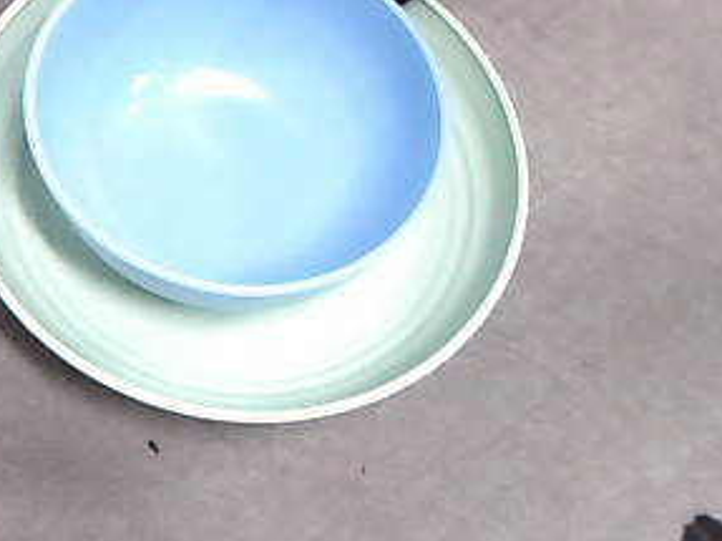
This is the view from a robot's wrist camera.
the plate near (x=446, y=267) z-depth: 17.6in.
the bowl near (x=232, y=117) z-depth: 18.1in.
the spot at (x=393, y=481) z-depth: 15.8in.
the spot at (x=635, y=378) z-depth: 17.5in.
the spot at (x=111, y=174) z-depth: 16.8in.
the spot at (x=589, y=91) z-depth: 20.7in.
